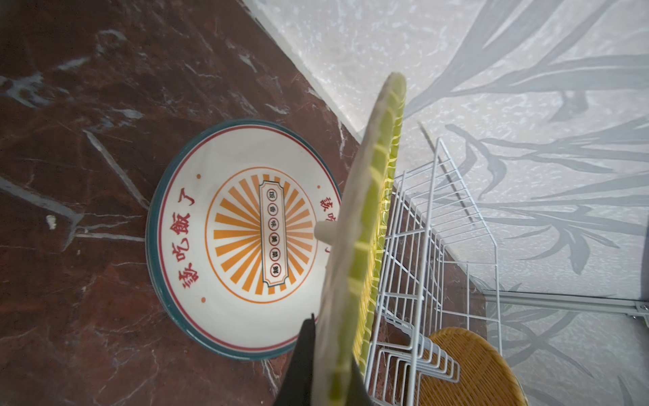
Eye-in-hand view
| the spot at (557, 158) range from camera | 38 centimetres |
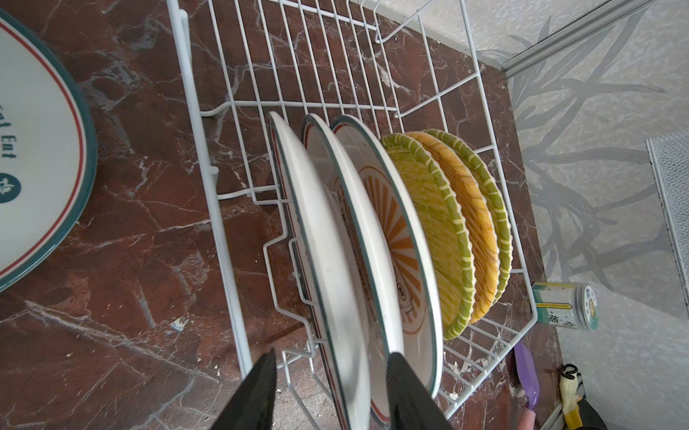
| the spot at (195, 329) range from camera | 22 centimetres |
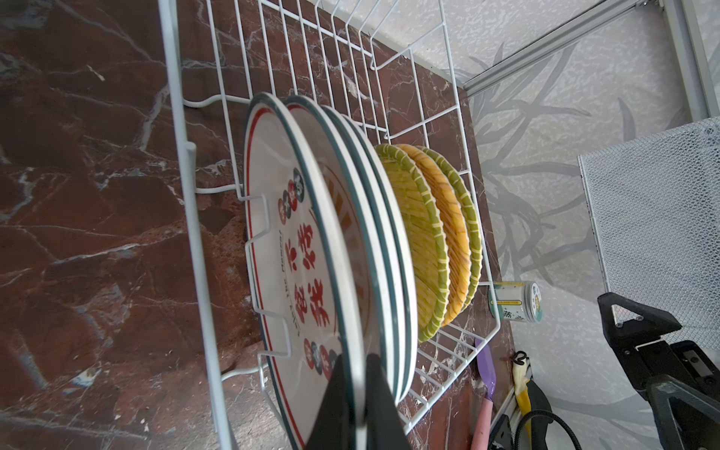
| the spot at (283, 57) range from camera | 30 centimetres |
